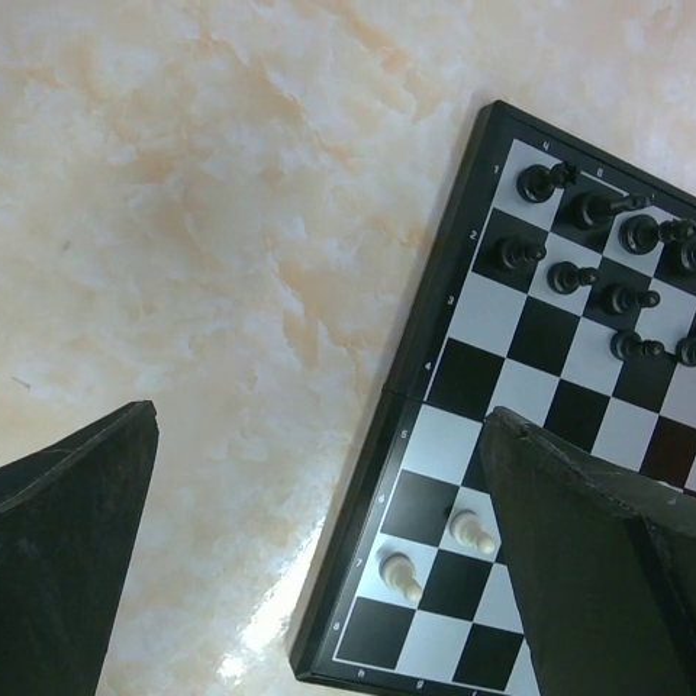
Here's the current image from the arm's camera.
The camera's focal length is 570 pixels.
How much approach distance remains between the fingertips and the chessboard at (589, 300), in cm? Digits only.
11.5
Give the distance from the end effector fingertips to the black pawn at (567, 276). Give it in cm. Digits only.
17.1
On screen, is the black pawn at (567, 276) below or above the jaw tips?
above
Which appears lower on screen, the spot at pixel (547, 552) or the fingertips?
the spot at pixel (547, 552)
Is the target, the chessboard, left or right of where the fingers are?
right
